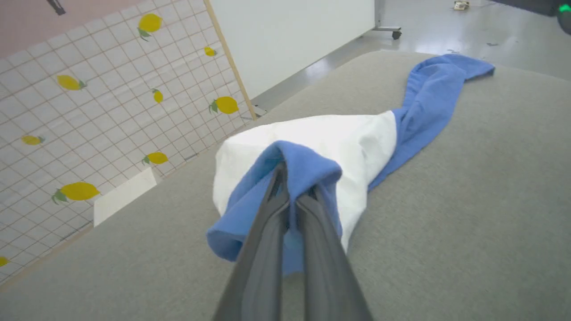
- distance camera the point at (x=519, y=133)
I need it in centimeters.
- 27.8 centimeters
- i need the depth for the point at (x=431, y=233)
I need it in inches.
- 8.5 inches
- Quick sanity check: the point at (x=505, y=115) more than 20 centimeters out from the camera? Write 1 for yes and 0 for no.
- 1
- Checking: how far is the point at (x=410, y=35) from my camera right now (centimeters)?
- 142.1 centimeters
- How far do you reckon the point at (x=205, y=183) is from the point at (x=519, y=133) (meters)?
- 0.453 meters
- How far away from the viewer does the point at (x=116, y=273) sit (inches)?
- 10.5 inches
